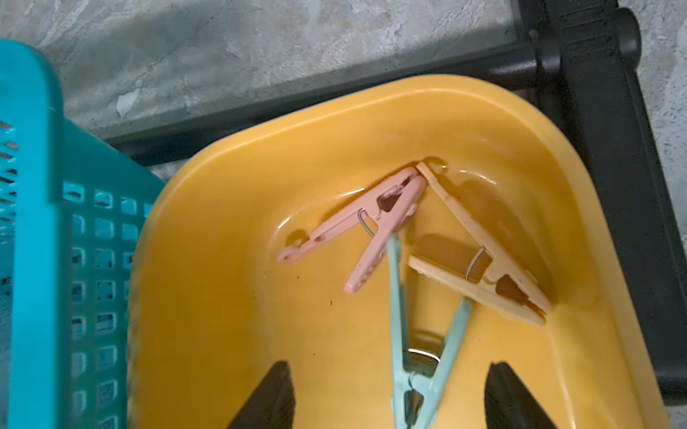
the spot at <272, 139> depth value = 0.158 meters.
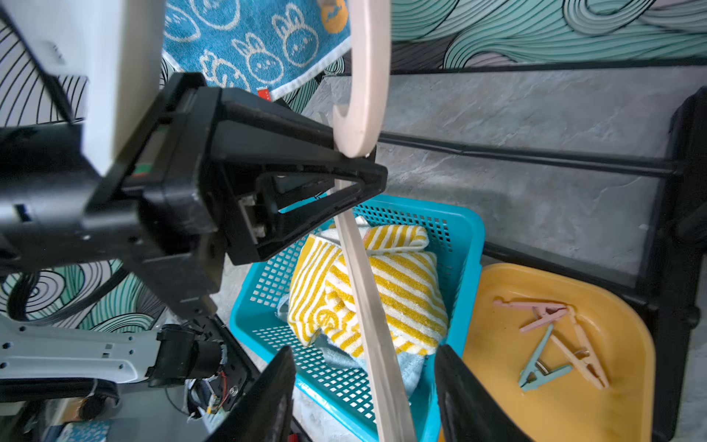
the spot at <577, 79> depth value = 0.428 meters.
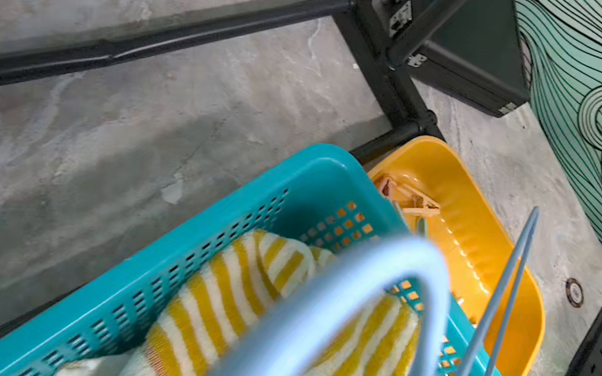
the spot at <459, 59> depth value = 0.459 meters.
